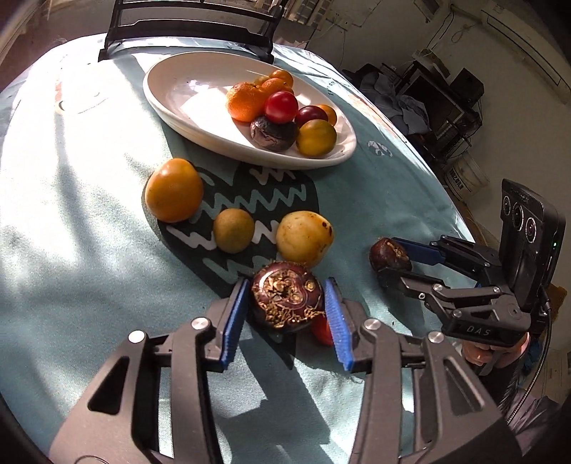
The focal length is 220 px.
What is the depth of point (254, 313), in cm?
11.3
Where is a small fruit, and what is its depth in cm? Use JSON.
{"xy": [232, 227], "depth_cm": 12.6}
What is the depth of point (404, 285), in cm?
14.2
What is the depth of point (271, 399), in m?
0.097
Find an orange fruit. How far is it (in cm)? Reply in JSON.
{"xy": [175, 189], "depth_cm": 11.4}
